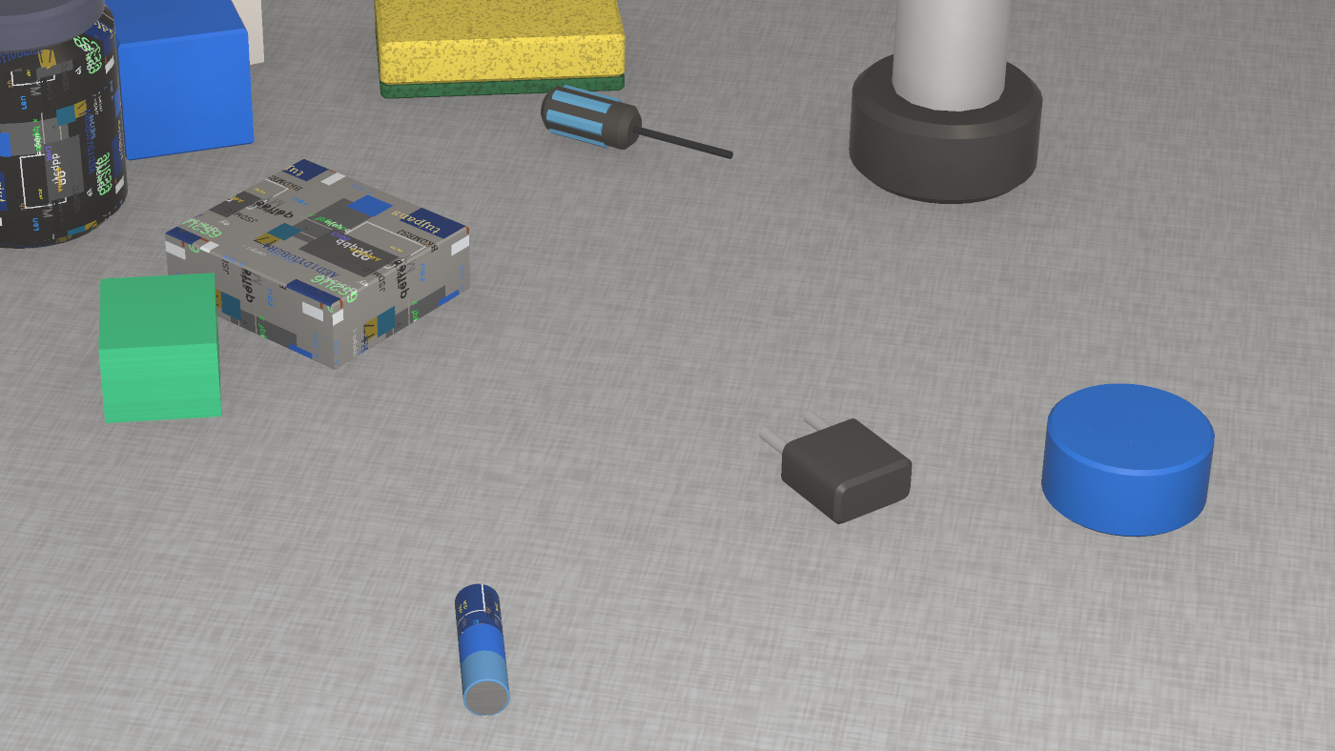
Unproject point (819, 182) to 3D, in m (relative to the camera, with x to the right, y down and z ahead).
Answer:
(0.060, -0.077, 1.261)

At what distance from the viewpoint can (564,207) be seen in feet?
4.069

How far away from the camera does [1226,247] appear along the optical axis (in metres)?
1.223

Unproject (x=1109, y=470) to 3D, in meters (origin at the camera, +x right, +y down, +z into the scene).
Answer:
(0.146, 0.031, 1.044)

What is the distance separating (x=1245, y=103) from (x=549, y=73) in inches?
11.47

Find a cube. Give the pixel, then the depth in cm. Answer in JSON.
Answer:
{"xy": [182, 76], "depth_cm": 125.3}

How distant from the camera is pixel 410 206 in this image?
1.182m

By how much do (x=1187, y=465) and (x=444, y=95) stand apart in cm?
40.4

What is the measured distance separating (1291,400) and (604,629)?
28.1 cm

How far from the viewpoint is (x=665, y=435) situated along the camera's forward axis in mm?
1104

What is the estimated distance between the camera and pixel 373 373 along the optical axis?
44.68 inches

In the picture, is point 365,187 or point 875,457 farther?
point 365,187

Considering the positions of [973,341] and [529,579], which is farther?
[973,341]

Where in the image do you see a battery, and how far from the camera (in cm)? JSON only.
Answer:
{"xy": [482, 650], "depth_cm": 97.5}

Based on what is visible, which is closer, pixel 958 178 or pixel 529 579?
pixel 529 579

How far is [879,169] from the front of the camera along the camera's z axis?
1.249 metres

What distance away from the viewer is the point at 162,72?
124.9cm

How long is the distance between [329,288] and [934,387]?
21.9cm

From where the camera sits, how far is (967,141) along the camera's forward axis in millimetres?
1229
